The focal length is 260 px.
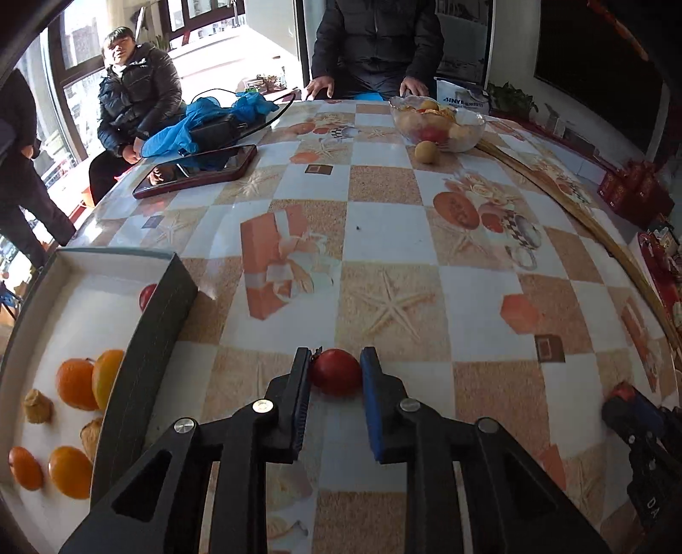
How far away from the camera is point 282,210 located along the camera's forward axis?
0.199 meters

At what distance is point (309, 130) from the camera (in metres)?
0.306

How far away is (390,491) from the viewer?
0.293 feet

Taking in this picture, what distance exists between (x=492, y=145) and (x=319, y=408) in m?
0.378

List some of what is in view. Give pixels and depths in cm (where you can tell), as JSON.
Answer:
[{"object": "worktop", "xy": [392, 238], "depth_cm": 17.7}, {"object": "white tray", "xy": [123, 343]}, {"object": "small red fruit", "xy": [336, 372], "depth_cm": 10.3}, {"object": "glass bowl", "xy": [436, 124]}]

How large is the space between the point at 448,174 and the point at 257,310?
225 millimetres

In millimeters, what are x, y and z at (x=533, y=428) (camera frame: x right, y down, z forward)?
(108, 75, 96)

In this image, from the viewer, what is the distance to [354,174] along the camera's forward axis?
228mm

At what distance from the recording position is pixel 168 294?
12.7 centimetres

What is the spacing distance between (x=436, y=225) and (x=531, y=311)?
0.095 meters

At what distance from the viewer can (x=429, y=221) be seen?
7.37 inches

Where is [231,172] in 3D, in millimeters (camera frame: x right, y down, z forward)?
(-105, -120, 233)

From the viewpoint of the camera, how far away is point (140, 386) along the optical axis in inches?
4.10

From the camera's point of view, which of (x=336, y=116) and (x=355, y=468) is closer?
(x=355, y=468)

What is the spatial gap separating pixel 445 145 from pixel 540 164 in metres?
0.187

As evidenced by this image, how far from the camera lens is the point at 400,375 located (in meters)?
0.122

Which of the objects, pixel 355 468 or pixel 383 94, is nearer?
pixel 355 468
